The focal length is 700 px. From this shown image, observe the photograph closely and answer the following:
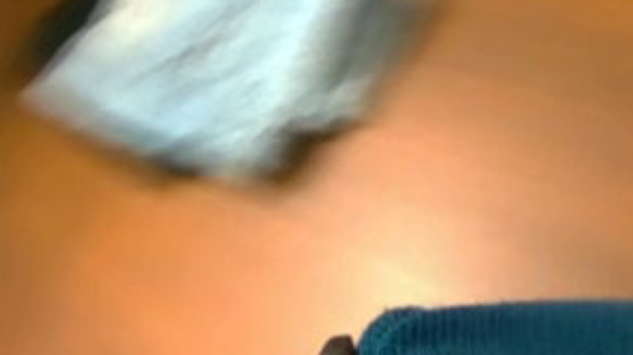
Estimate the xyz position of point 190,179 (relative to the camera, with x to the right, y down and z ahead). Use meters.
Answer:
(-0.096, 0.001, 0.560)

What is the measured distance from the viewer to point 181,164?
1.821ft

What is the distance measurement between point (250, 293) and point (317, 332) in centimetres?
6.3

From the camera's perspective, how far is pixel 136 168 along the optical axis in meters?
0.601

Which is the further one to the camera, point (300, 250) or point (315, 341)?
point (300, 250)

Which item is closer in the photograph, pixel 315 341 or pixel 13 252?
pixel 315 341

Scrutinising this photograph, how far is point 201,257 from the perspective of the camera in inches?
20.32

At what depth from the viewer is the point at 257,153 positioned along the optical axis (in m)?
0.485

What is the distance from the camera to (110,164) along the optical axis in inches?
24.41

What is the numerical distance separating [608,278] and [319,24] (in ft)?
0.834

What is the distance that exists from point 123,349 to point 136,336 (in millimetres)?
12

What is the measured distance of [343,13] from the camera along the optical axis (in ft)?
1.615

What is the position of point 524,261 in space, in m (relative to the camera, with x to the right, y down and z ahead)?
(0.117, 0.047, 0.388)

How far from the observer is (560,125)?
414mm

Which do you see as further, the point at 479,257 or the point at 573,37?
the point at 573,37

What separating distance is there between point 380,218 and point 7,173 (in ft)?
1.351

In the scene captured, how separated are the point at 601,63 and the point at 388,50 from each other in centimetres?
15.9

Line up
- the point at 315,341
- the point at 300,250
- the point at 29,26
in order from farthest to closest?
1. the point at 29,26
2. the point at 300,250
3. the point at 315,341

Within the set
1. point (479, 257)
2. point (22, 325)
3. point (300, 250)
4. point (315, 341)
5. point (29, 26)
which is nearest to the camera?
point (479, 257)

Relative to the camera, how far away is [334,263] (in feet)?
1.490

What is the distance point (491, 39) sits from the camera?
0.470 m

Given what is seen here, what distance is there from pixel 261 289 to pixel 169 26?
0.798 feet

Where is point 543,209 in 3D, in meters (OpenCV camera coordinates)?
(0.132, 0.019, 0.395)
